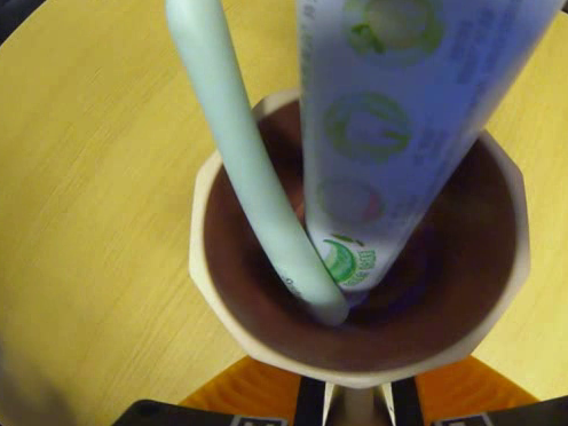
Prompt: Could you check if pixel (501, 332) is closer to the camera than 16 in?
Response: Yes

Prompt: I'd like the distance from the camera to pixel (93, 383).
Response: 8.8 in

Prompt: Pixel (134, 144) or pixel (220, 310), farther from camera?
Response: Pixel (134, 144)

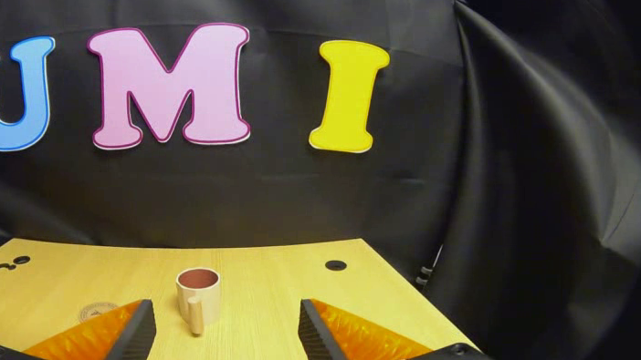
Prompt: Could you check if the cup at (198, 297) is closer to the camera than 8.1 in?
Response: No

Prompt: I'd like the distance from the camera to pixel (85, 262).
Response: 21.3 in

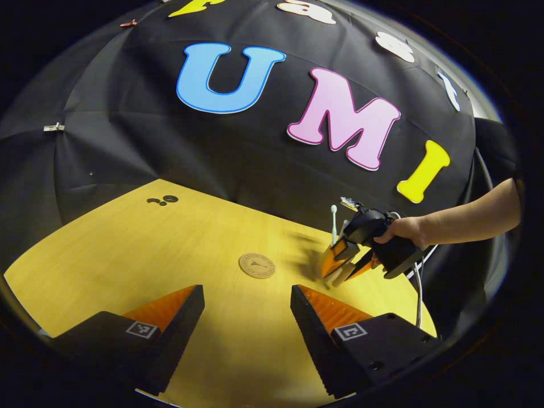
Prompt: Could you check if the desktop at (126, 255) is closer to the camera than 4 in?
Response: No

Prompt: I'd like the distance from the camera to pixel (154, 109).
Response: 16.6 in

